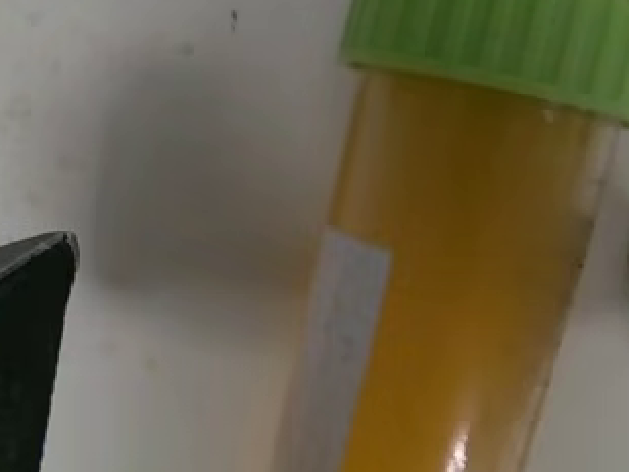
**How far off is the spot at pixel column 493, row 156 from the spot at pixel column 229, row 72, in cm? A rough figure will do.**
4 cm.

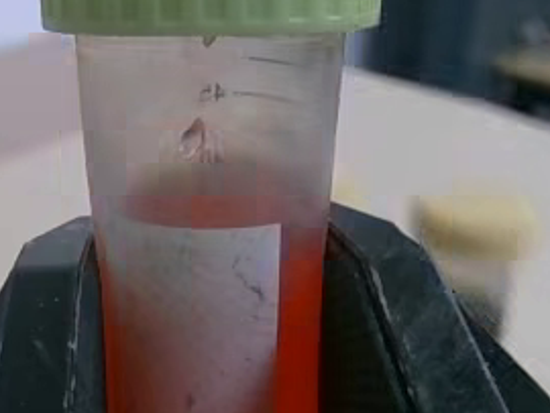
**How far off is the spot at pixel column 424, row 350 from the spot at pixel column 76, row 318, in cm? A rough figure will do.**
3 cm.

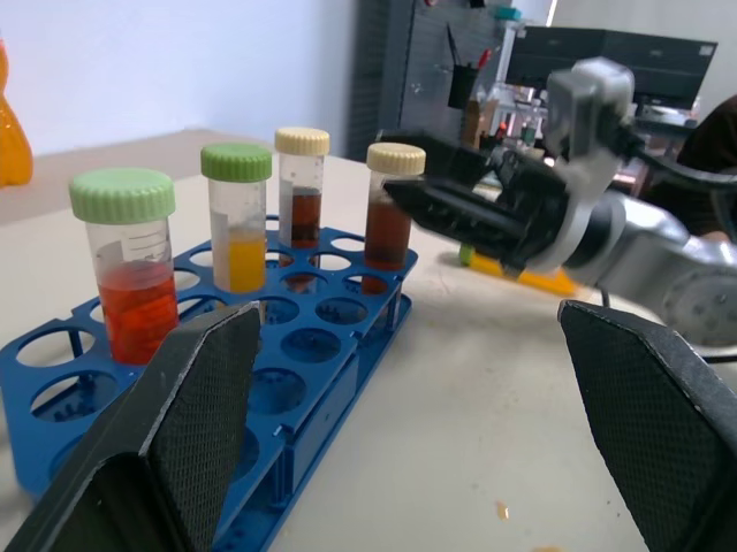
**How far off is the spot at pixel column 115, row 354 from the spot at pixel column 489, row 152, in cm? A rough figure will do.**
24 cm.

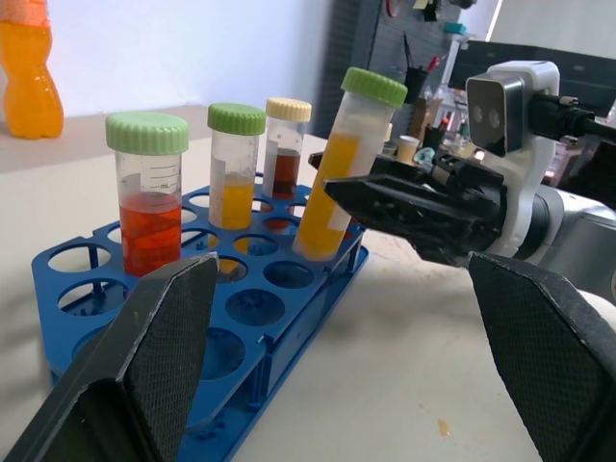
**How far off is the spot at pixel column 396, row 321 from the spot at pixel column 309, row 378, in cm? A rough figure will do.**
8 cm.

